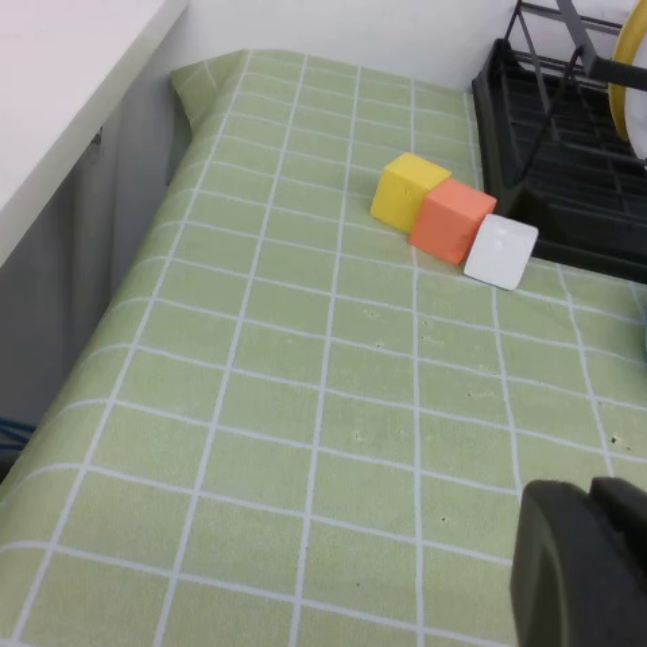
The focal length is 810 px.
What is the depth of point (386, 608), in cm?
31.8
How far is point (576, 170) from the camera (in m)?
0.609
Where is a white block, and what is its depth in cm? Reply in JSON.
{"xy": [500, 255], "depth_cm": 49.9}
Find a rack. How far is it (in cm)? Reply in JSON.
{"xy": [562, 174], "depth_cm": 60.2}
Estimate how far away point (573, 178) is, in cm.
60.0
